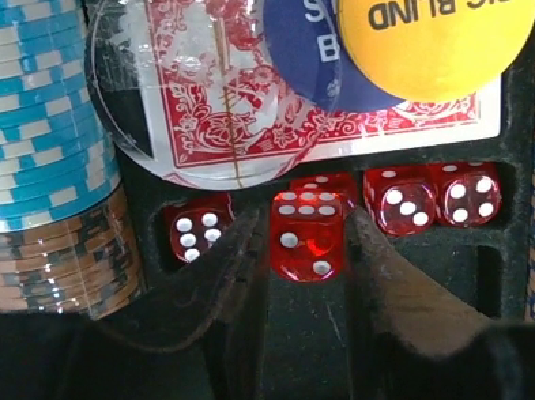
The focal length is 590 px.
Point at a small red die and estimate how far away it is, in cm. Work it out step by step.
Location: (468, 189)
Endpoints: (437, 196), (501, 193)
Span in pixels = sqrt((501 - 437)^2 + (196 - 193)^2) = 64 px
Actual span ≈ 1.8 cm
Distance = focal length * actual span / span in pixels = 590 * 1.8 / 64 = 16.6 cm
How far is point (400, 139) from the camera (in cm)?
15.5
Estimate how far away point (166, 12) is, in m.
0.132
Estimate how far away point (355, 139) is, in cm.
15.3
